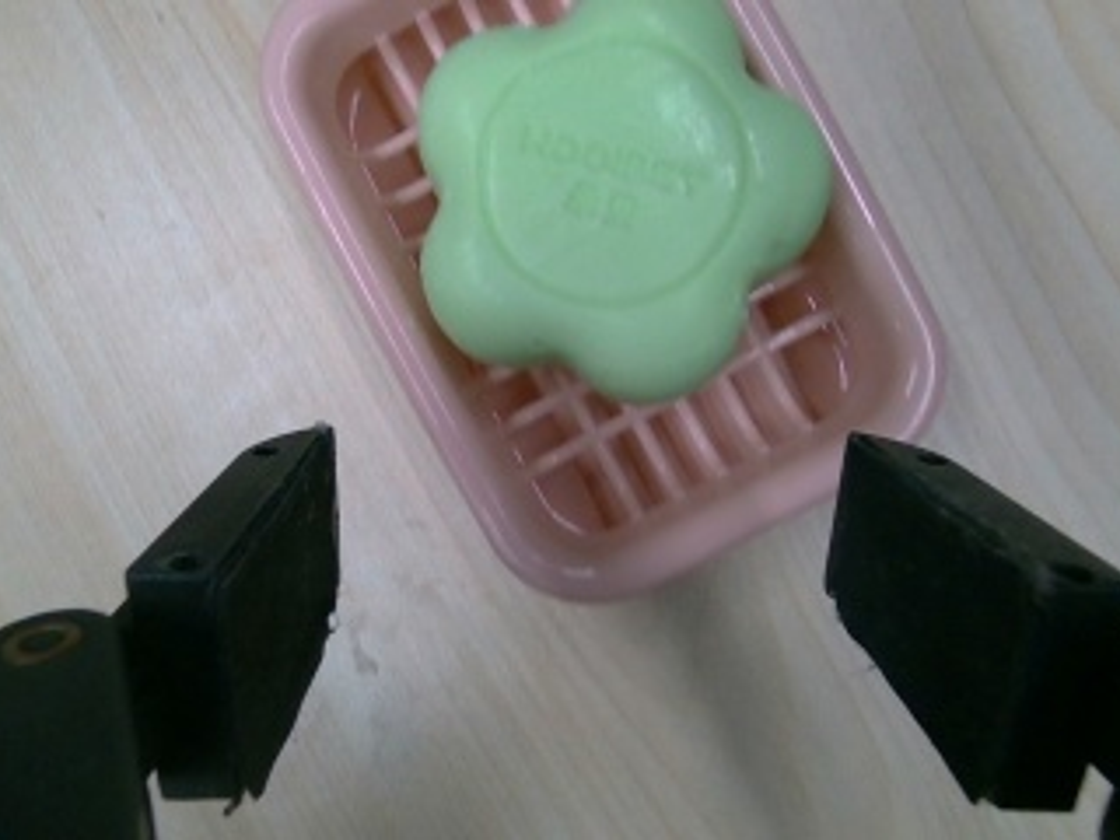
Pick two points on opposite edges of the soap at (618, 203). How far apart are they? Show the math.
Physical span ≈ 5.8 cm
Opposite edges: (439, 203), (827, 203)
Span in the image = 827 − 439 = 388 px
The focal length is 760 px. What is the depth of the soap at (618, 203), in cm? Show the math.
Distance = focal length × physical span / span in the image = 760 × 5.8 / 388 = 11.4 cm
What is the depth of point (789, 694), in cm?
16.2
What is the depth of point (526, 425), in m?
0.14
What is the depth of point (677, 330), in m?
0.11
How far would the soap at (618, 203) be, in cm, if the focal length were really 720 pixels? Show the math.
Distance = focal length × physical span / span in the image = 720 × 5.8 / 388 = 10.8 cm
